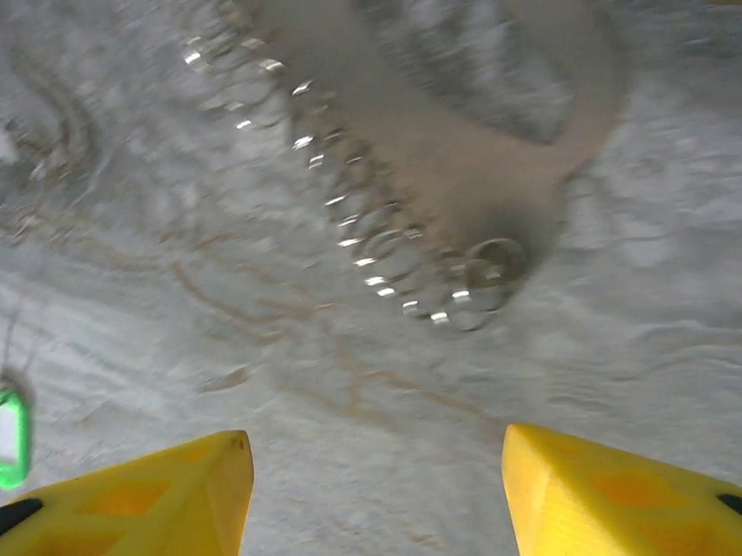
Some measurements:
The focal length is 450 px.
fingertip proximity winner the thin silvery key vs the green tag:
the thin silvery key
